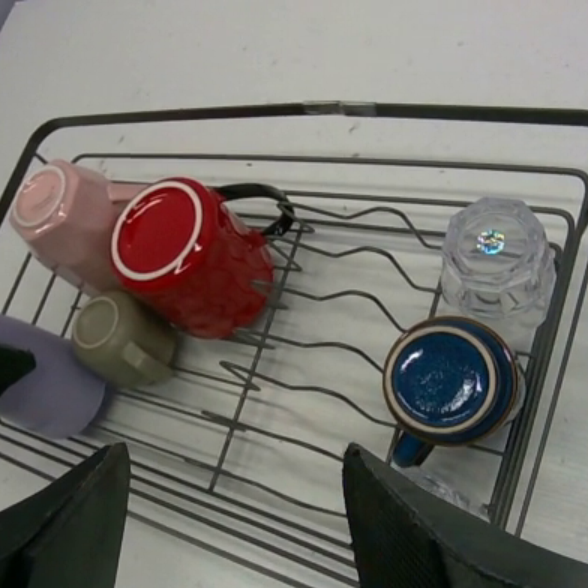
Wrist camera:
> Holding the gripper still, which way must the dark blue cup be shifted, right or left as the camera sees it, to end up at the gripper?
left
> Of the two sideways gaps around the dark blue cup, is the gap to the left border the smaller one?
no
